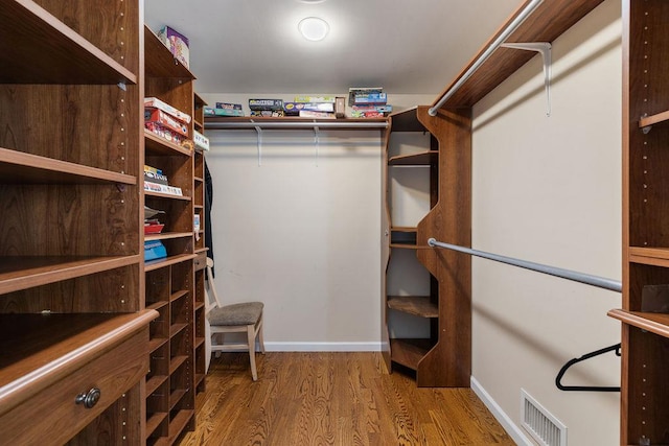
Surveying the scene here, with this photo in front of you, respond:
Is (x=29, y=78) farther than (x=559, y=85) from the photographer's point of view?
No

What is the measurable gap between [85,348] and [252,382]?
1683 mm

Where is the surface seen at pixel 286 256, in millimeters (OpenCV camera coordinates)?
(-439, 309, 2527)

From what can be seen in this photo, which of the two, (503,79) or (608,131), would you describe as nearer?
(608,131)

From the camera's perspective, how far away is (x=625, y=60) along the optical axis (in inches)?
26.2

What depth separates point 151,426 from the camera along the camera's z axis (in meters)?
1.28

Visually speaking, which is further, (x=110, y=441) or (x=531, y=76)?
(x=531, y=76)

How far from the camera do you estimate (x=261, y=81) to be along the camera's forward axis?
2.29m

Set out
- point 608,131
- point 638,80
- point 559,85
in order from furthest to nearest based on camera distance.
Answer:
point 559,85
point 608,131
point 638,80

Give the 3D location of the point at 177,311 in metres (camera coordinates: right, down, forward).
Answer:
(-0.92, 0.52, 1.61)

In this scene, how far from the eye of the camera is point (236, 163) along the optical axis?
2494 millimetres

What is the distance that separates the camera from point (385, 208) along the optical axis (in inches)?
87.5

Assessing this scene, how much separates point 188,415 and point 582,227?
7.05ft

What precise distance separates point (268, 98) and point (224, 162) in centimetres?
71

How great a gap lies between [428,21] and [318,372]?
252cm

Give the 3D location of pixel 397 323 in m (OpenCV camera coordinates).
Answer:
(0.58, 0.91, 2.49)

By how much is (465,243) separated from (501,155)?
2.15 ft

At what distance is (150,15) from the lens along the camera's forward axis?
1.54 meters

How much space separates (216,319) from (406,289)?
160 centimetres

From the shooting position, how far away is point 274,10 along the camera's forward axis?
1504mm

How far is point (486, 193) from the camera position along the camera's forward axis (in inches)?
69.6

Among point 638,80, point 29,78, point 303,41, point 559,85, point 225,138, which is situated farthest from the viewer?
point 225,138

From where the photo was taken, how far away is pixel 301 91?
8.04 feet
